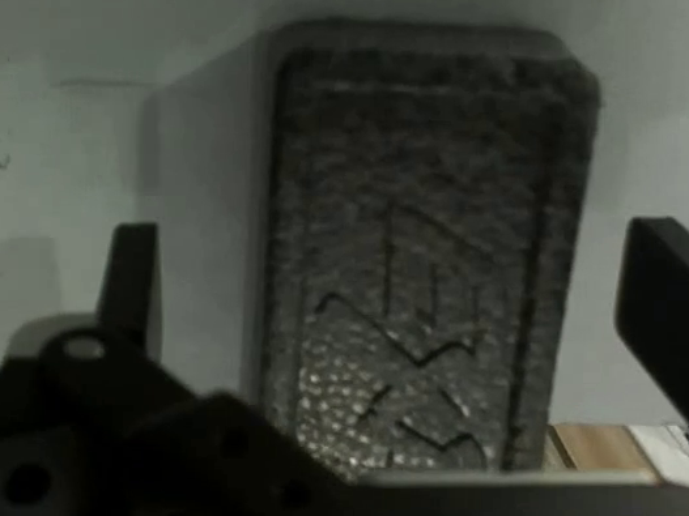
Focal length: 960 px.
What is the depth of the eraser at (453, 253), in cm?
16.2
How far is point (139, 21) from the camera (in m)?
0.177
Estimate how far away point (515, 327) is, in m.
0.166
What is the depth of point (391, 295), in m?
0.167
